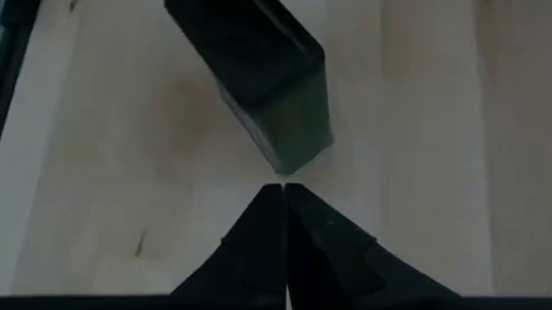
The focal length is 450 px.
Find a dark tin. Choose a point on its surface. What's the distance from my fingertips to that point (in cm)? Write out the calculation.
Where the fingertips would meet: at (285, 203), depth ≈ 10.9 cm
Dark tin: at (256, 56), depth ≈ 14.1 cm
Ahead = object depth − fingertip depth = 14.1 − 10.9 = 3.2 cm
Right of the fingertips ≈ -0.6 cm
Down from the fingertips ≈ -4.1 cm
Total distance = √(ahead² + right² + down²) = √(3.2² + (-0.6)² + (-4.1)²) = 5.2 cm
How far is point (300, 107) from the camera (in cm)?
15.1
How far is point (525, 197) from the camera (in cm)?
18.2
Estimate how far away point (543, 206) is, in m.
0.179
